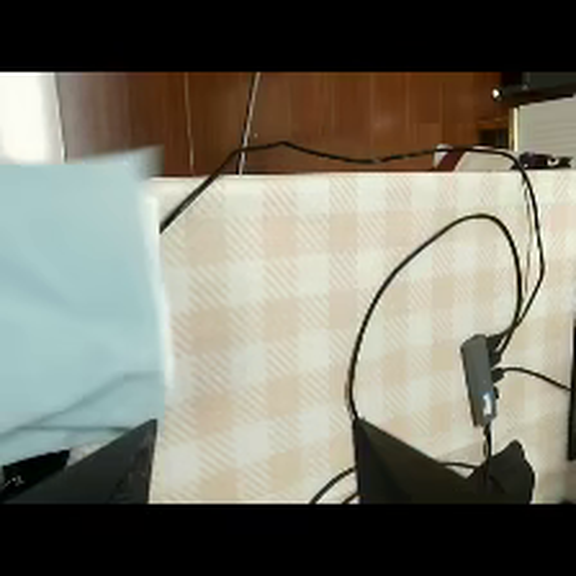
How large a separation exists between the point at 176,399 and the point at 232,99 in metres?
1.424

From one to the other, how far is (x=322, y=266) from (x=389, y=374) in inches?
5.87

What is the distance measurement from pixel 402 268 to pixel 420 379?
127 mm

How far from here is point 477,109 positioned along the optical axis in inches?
92.23

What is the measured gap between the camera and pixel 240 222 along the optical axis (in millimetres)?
494

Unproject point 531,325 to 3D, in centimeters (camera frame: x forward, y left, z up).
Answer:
(76.3, -36.3, -0.7)

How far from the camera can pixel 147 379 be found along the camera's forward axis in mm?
441

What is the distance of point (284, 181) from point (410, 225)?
0.559ft

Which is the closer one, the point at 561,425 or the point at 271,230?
the point at 271,230

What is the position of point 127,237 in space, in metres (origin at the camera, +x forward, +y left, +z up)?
(0.413, 0.086, 0.058)

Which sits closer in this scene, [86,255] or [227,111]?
[86,255]

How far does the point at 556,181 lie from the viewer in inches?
30.20

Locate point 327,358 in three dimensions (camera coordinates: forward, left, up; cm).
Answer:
(56.7, -7.5, -3.7)

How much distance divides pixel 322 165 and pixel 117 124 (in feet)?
2.258

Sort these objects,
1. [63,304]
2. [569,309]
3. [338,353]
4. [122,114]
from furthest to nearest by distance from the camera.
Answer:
[122,114]
[569,309]
[338,353]
[63,304]

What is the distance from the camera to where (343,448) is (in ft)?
1.932

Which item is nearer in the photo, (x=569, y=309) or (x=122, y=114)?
(x=569, y=309)

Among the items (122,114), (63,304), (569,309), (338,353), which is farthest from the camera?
(122,114)

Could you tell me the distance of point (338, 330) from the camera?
572 millimetres

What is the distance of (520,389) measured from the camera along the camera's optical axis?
0.760 meters

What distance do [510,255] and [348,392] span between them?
300mm

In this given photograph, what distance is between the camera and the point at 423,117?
7.100 ft

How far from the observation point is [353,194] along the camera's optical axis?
1.855 ft
